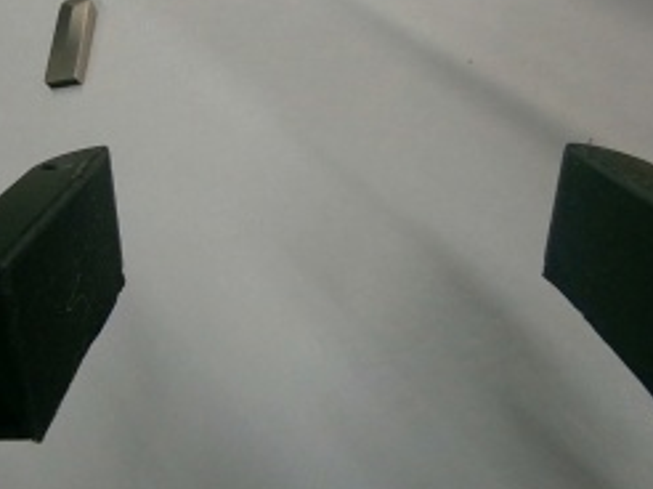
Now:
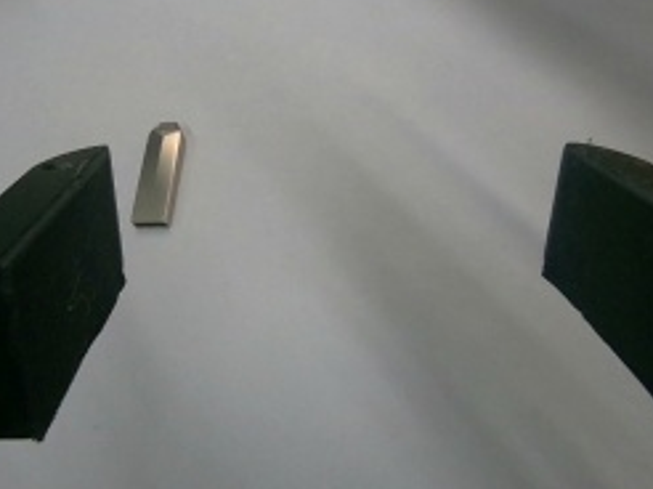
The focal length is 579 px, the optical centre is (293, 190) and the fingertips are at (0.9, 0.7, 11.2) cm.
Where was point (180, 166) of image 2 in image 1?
[91, 32]
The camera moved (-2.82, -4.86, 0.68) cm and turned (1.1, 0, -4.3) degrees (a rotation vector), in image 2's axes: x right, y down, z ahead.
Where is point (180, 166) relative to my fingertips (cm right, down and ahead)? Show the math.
Match in image 1: (91, 32)
Lens distortion: small
Without the rotation = (91, 32) rotated by (-1.1, 0, 4.3) degrees = (104, 29)
Shift in y = 29 − 166 = -137 px
Pixels from centre = 29 − 190 = -161 px
Depth = (focal length × move down − pixels from centre × move ahead) / shift = (579 × (-4.86) − (-161) × 0.68) / (-137) = (-2813.94 − (-109.48)) / (-137) = -2704.46 / (-137) = 19.7 cm
Right of the camera = (x − centre x) × depth / focal length = (180 − 293) × 19.7 / 579 = -3.8 cm
Down from the camera = (y − centre y) × depth / focal length = (166 − 190) × 19.7 / 579 = -0.8 cm
Offset = (right, down, depth) − fingertips = (-3.8, -0.8, 19.7) − (0.9, 0.7, 11.2) = (-4.7, -1.5, 8.5) cm
Would closing now pinch that exact spot? no
